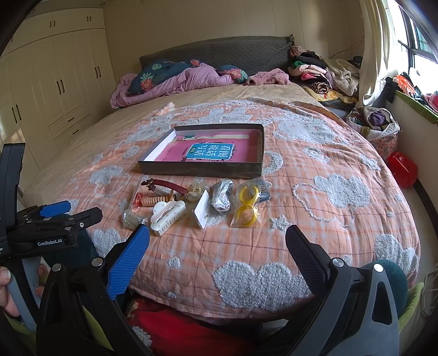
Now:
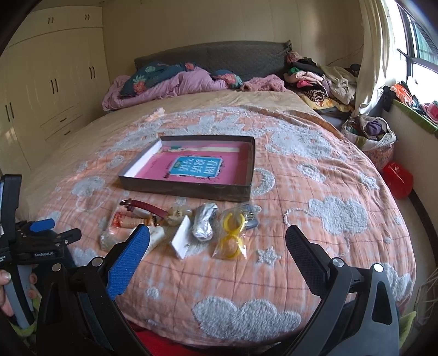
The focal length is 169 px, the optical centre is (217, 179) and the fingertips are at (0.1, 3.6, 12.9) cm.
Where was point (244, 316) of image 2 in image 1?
[261, 280]
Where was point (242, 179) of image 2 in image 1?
[253, 160]
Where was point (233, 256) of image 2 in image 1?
[249, 223]
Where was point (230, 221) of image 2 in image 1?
[245, 193]
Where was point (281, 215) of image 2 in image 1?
[290, 189]
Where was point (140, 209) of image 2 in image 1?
[162, 187]
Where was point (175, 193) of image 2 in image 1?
[193, 173]
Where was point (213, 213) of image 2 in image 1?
[229, 188]
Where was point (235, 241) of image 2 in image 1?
[250, 209]
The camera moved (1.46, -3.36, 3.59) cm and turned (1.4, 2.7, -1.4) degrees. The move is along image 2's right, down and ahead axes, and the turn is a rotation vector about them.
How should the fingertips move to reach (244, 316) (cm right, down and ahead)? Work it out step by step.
In image 1: (261, 280)
Lens distortion: too large to triangulate
Depth by eye ≈ 17.1 cm
Right of the camera ≈ 3.6 cm
Down from the camera ≈ 18.6 cm
Offset = (right, down, depth) - fingertips = (3.6, 18.6, 17.1) - (0.1, 3.6, 12.9) = (3.5, 15.0, 4.2) cm
If I closed now, would that point be between the fingertips? no
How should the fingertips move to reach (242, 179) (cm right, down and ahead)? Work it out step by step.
In image 1: (253, 160)
Lens distortion: too large to triangulate
Depth by eye ≈ 36.9 cm
Right of the camera = (x - centre x) · depth / focal length = (242 - 217) · 36.9 / 169 = 5.5 cm
Down from the camera = (y - centre y) · depth / focal length = (179 - 179) · 36.9 / 169 = 0.0 cm
Offset = (right, down, depth) - fingertips = (5.5, 0.0, 36.9) - (0.1, 3.6, 12.9) = (5.4, -3.6, 24.0) cm
If I closed now, would that point be between the fingertips? no
